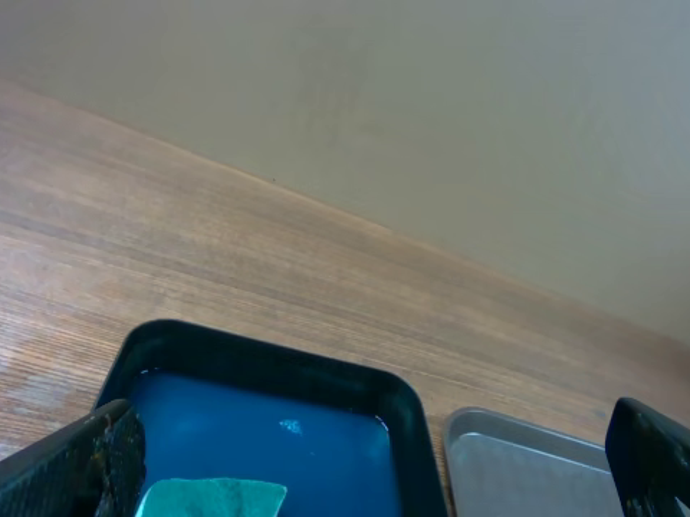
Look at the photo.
### Between the surface at <431, 374> and the surface at <502, 125>, what's the distance, in cm?
roughly 32.9 cm

### For this image, determine the depth of the surface at <173, 236>. (in cm)
roughly 43.4 cm

### Tell me the distance from the viewpoint to the surface at <207, 286>. (in cm)
roughly 39.4 cm

### Range to the surface at <603, 206>, in cm?
roughly 61.6 cm

### So which is further, the surface at <502, 125> or the surface at <431, 374>?
the surface at <502, 125>

